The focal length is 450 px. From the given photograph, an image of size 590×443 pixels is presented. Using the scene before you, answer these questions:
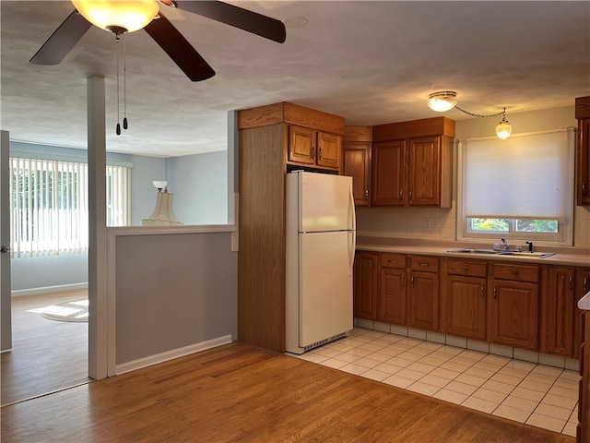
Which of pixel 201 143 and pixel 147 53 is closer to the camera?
pixel 147 53

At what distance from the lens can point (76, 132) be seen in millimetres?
5660

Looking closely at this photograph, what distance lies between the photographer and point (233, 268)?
14.3 ft

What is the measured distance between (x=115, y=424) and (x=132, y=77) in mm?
2315

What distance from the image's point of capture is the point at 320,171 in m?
4.56

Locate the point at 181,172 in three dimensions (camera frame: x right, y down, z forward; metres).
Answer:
(-2.02, -0.88, 8.05)

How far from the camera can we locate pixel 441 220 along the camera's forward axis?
193 inches

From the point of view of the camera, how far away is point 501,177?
4.50 meters

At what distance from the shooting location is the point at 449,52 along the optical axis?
8.87 ft

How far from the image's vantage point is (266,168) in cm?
414

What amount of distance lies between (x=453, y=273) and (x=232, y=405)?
7.74 ft

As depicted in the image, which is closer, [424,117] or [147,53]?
[147,53]

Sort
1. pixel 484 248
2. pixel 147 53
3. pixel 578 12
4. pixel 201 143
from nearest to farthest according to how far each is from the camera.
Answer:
pixel 578 12, pixel 147 53, pixel 484 248, pixel 201 143

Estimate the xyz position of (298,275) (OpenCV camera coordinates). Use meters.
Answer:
(0.03, 0.47, 3.96)

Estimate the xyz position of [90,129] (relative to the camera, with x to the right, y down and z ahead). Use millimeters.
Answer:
(-1513, -680, 3359)

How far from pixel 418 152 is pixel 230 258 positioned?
2.23m

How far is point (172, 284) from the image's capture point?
3881 millimetres

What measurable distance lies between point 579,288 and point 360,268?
2.03 metres

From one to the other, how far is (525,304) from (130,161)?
21.0 feet

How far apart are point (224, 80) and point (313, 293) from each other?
6.46 ft

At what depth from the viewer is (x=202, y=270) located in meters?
4.11

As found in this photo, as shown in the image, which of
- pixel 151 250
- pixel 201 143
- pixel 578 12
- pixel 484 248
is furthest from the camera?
pixel 201 143

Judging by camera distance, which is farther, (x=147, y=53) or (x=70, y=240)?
(x=70, y=240)
